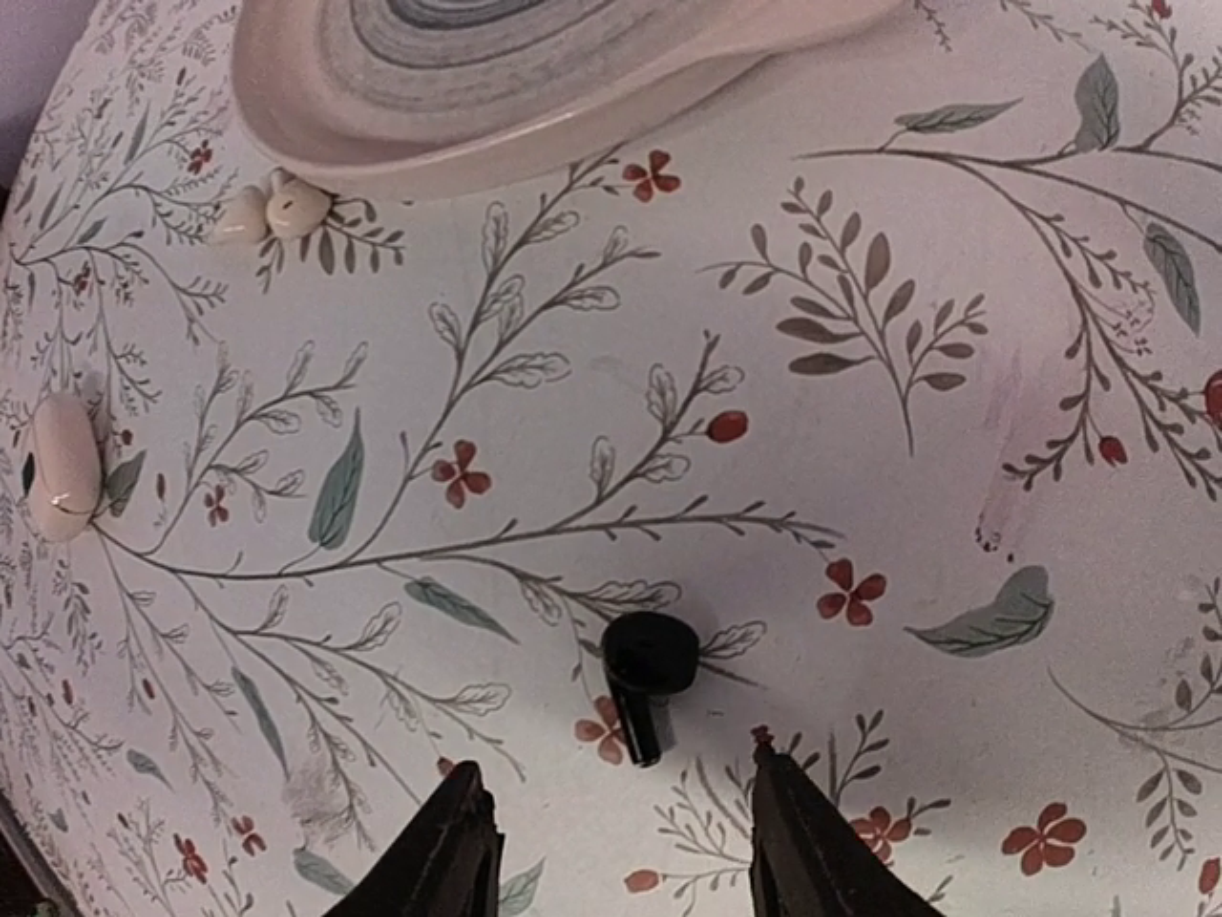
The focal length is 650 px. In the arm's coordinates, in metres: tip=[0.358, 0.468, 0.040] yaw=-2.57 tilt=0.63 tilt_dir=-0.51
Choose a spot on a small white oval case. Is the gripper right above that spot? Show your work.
Small white oval case: at (62, 463)
Where the gripper would land: (664, 738)
Offset right in the image ≈ -0.208 m
Offset up in the image ≈ 0.061 m
Image right, in the arm's axes = (cos(yaw), sin(yaw)) = (cos(-2.57), sin(-2.57)) = (-0.841, -0.541)
Image up, in the arm's axes = (-sin(yaw), cos(yaw)) = (0.541, -0.841)
Move = offset right × image right + offset up × image up = -0.208 × (-0.841, -0.541) + 0.061 × (0.541, -0.841) = (0.208, 0.061) m
New position = tip + move = (0.358, 0.468) + (0.208, 0.061) = (0.566, 0.529) m
Length of the move = √(0.208² + 0.061²) = 0.217 m
Lined up (within 0.02 m)? 0.217 ≥ 0.02, so no
